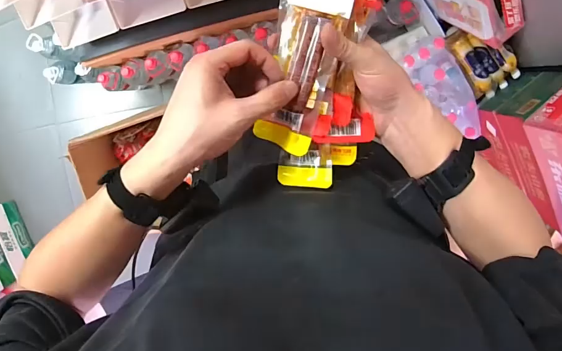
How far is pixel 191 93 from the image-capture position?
30.6 cm

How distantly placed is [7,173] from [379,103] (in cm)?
181.8

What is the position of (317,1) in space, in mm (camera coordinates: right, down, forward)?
(37, -158, 320)

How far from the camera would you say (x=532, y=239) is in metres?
0.329

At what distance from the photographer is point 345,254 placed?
308 mm

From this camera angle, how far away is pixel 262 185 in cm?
40.6

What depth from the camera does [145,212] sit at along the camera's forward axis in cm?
33.2

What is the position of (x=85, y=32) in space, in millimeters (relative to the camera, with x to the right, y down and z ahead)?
(-593, -426, 983)

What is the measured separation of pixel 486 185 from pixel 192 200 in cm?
29.1

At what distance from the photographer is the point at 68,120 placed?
1.430 metres

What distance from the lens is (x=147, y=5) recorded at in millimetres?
920

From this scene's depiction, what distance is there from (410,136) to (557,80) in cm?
82.8

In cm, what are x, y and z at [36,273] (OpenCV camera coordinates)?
(-24.3, 11.2, 32.1)

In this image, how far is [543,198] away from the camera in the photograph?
926 mm

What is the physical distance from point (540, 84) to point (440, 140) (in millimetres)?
834

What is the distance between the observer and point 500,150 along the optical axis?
3.379 feet
